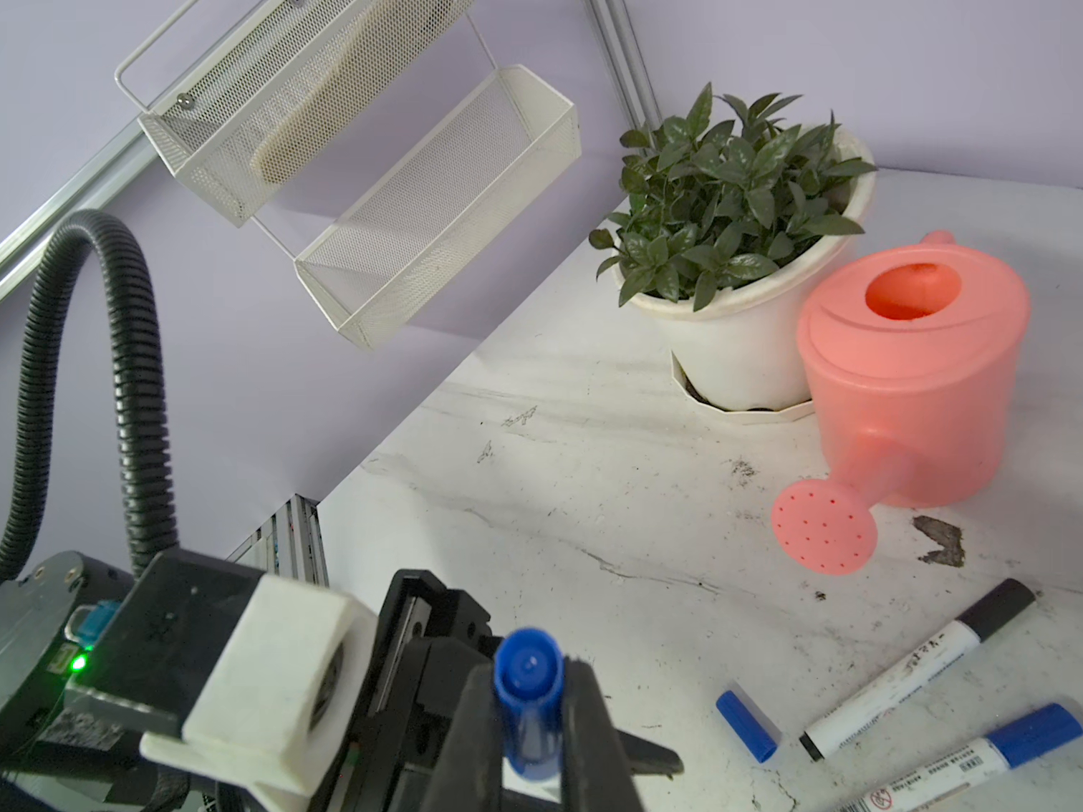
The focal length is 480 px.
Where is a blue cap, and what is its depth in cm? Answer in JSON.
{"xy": [1047, 727], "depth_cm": 21.9}
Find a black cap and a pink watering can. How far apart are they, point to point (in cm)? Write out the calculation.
Black cap: at (1009, 599), depth ≈ 24.8 cm
Pink watering can: at (914, 325), depth ≈ 24.0 cm
Difference across the image ≈ 14.2 cm
Depth difference = 24.8 − 24.0 = 0.8 cm
Total distance = √(difference across the image² + depth difference²) = √(14.2² + 0.8²) = 14.2 cm
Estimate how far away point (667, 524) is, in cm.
38.5
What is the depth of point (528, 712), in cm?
8.0
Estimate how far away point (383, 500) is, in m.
0.605
